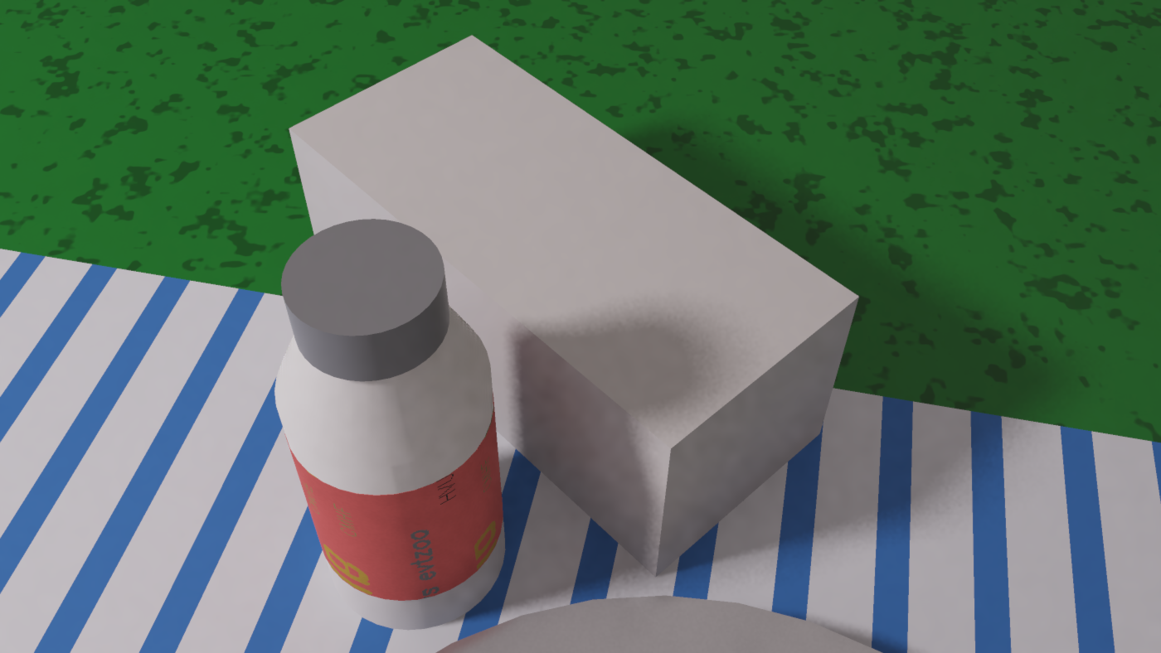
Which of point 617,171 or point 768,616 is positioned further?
point 617,171

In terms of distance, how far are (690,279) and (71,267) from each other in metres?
0.200

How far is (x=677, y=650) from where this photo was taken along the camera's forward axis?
25.4 centimetres

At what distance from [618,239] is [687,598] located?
8.8 cm

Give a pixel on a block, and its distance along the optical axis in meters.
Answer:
(592, 292), 0.268 meters

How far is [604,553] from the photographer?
28.4 centimetres

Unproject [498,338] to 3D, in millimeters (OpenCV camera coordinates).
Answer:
(-20, 3, 275)

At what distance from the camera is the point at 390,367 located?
20.8 cm

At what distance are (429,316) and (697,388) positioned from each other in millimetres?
70

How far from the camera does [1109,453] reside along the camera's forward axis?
12.03 inches

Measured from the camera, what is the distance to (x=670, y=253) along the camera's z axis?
0.276 meters

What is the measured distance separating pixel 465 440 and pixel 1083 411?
18.6 cm

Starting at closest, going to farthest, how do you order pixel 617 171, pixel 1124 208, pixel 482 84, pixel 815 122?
1. pixel 617 171
2. pixel 482 84
3. pixel 1124 208
4. pixel 815 122

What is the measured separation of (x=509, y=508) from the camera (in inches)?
11.53

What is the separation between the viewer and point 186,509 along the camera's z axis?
0.292 meters

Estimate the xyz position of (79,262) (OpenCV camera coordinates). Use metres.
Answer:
(-0.156, -0.020, 0.350)

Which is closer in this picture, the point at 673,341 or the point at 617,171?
the point at 673,341

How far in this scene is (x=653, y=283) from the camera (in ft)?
0.884
